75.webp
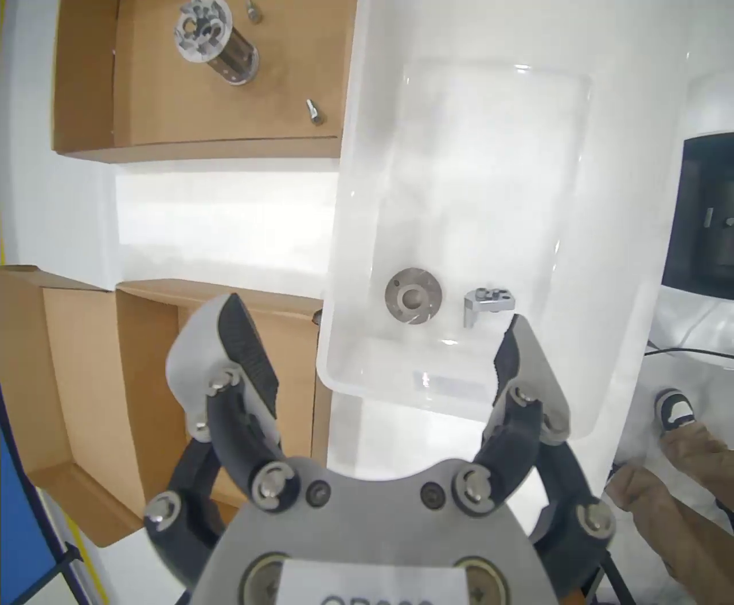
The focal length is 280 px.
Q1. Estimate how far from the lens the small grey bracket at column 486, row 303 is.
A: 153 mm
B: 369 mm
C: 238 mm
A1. C: 238 mm

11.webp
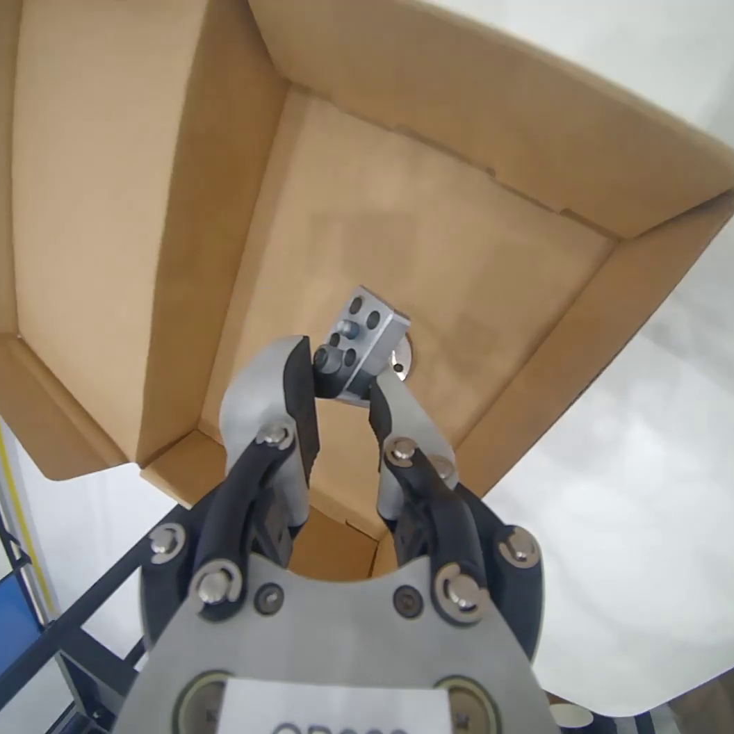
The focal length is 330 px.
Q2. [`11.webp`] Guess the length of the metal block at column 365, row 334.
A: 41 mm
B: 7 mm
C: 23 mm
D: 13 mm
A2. A: 41 mm

